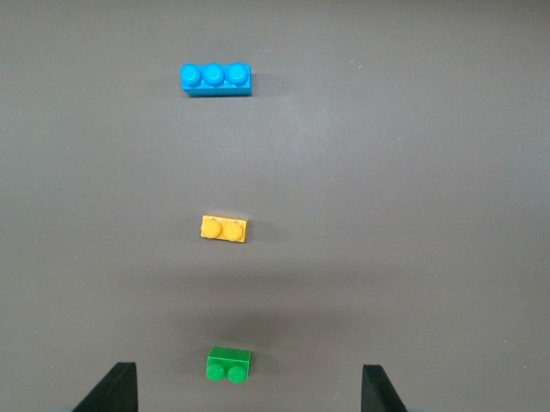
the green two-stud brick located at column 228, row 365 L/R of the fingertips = Left.
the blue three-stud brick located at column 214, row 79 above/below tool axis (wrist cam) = Up: 9.2 in.
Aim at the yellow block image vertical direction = Up.
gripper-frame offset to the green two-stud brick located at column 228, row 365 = Left: 2.4 in; down: 6.9 in; forward: 15.2 in.
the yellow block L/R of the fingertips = Left.
